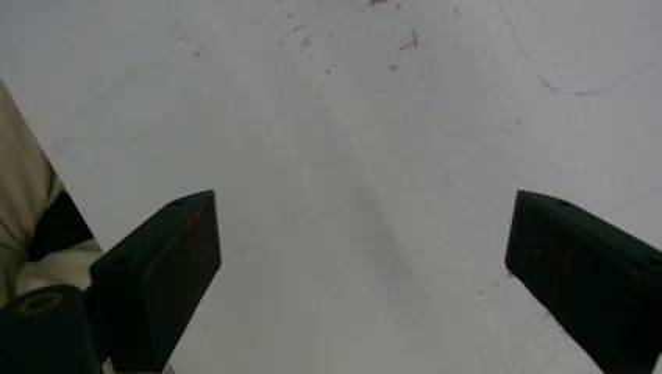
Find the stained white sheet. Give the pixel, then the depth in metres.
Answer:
(359, 156), 0.215 metres

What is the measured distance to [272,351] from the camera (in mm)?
226

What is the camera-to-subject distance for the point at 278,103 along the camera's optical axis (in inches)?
8.47

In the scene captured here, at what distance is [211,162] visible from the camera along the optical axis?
22.0cm

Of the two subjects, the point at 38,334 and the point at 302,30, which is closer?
the point at 38,334

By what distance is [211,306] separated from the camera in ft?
0.741

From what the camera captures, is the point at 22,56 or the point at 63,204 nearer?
the point at 22,56

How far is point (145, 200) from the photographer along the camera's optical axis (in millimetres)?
224

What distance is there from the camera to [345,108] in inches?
8.40

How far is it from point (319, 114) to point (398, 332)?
15.0 cm

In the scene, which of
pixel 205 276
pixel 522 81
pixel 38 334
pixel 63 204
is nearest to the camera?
pixel 38 334

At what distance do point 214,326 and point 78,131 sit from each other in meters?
0.158

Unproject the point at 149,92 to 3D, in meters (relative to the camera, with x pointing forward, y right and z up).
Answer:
(0.219, -0.118, 0.061)

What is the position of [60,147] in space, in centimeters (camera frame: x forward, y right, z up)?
(22.5, -18.0, 2.6)

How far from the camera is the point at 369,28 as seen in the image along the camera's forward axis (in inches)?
8.25

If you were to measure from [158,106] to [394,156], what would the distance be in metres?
0.155

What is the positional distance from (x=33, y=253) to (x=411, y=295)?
0.477m

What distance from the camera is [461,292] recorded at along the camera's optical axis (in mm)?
216
